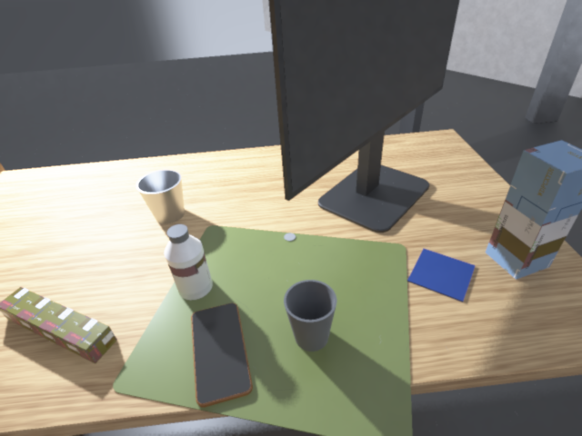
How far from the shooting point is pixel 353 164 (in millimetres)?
918

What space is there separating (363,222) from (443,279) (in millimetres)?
185

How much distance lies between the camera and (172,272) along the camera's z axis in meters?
0.577

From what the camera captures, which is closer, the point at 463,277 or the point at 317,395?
the point at 317,395

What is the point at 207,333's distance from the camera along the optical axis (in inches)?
21.54

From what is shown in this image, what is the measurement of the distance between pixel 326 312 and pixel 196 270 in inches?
8.29

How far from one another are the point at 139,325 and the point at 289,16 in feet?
1.598

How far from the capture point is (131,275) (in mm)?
663

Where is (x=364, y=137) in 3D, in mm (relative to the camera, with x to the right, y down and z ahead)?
(132, -145, 665)

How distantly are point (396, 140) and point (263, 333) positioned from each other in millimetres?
678

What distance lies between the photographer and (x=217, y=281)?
0.639 meters

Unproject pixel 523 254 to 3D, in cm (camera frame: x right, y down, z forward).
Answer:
(36.4, 5.8, 57.9)

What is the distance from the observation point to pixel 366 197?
31.14 inches

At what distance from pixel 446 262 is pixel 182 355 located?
0.455m

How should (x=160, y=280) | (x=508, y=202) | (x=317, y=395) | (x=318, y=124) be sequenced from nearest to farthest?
(x=317, y=395) → (x=318, y=124) → (x=508, y=202) → (x=160, y=280)

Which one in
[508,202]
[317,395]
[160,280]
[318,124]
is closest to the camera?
[317,395]

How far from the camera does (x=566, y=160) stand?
50.3 cm

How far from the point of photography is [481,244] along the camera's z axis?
2.212ft

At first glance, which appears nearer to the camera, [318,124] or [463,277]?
[318,124]

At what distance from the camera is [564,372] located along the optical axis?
497mm

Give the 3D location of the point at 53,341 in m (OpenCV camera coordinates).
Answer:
(-0.359, 0.188, 0.559)

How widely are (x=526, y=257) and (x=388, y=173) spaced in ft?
1.165
